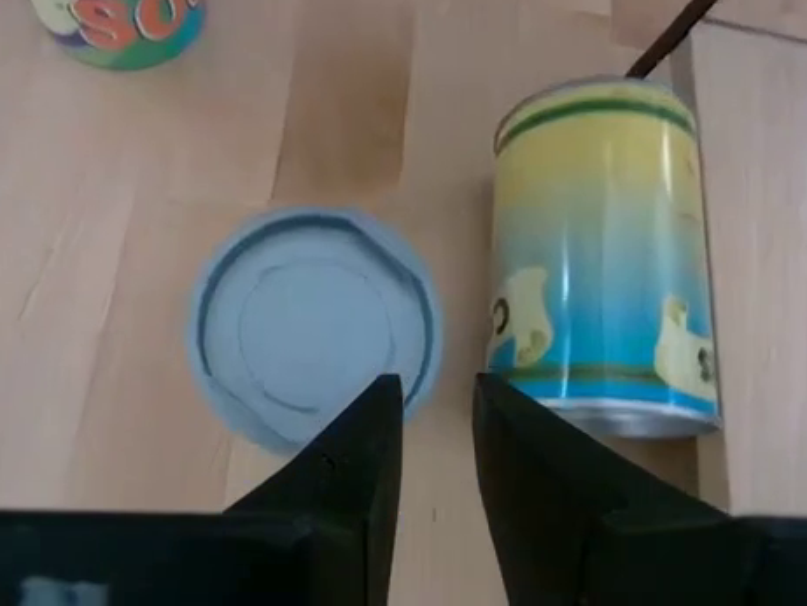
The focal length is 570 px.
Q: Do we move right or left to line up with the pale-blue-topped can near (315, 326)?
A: left
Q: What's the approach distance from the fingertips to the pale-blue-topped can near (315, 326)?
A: ~4.2 cm
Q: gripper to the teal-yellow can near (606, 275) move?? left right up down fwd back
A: 5.0 cm to the right, 0.9 cm up, 4.9 cm forward
